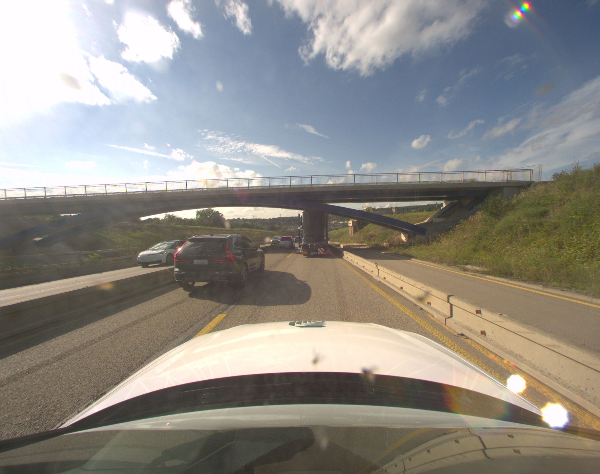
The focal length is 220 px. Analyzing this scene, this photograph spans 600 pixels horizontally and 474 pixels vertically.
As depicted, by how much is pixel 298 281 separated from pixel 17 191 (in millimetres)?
40318

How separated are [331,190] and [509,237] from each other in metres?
16.9

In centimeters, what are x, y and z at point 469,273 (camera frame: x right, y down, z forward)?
(626, 142, 851)

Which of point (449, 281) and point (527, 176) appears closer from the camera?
point (449, 281)

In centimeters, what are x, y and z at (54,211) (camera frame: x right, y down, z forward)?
(-3451, -334, 3108)

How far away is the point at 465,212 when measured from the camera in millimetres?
28202

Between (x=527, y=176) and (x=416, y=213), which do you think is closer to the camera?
(x=527, y=176)

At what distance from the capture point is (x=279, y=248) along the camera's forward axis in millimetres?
28946

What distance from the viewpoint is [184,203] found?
29152 mm

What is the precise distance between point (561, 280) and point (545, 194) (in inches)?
423

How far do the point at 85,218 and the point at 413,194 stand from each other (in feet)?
140

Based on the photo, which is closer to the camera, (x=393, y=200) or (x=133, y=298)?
(x=133, y=298)

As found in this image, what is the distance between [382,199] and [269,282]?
96.3ft

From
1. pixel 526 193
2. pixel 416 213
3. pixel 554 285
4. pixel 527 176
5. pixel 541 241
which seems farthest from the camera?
pixel 416 213

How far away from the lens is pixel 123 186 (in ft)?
88.1

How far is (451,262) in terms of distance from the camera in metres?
11.3

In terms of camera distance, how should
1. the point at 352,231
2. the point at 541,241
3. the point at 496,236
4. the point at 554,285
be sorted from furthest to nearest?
1. the point at 352,231
2. the point at 496,236
3. the point at 541,241
4. the point at 554,285

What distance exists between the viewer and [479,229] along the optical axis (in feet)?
46.5

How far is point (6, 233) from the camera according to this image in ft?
116

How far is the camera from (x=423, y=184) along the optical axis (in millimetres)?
25513

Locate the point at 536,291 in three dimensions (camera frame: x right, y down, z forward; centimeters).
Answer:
(590, 140, 571)

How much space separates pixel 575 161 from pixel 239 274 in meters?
19.7

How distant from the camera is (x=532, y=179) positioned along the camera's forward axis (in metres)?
25.2
